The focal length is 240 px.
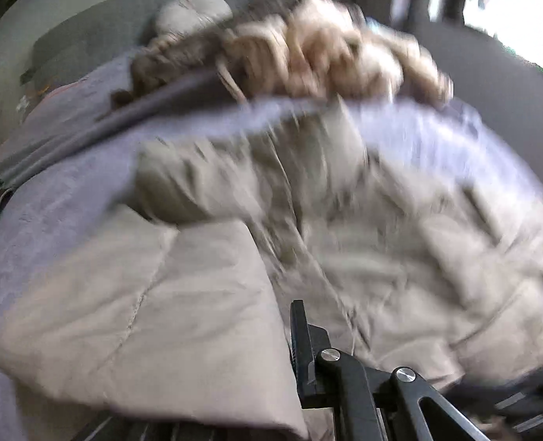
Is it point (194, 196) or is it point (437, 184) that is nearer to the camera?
point (194, 196)

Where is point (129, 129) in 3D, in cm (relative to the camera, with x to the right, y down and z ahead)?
(-27.0, -17.9, 37.9)

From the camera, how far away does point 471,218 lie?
199mm

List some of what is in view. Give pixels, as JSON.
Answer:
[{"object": "lilac bedspread", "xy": [64, 197]}]

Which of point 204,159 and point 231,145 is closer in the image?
point 204,159

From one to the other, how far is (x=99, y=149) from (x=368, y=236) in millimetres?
447

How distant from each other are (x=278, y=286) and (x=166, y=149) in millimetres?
161

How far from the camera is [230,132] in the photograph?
0.345 metres

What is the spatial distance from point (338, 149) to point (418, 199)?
94 mm

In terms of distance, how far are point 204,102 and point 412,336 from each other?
18.93 inches

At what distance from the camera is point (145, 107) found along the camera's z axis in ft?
1.167

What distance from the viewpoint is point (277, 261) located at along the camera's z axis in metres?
0.187

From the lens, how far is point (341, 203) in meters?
0.210

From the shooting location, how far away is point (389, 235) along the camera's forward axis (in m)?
0.196

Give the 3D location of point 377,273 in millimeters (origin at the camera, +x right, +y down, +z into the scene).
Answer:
(86, 41, 179)

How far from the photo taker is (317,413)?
0.367 ft

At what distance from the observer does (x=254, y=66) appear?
349 mm

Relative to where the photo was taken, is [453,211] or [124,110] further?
[124,110]
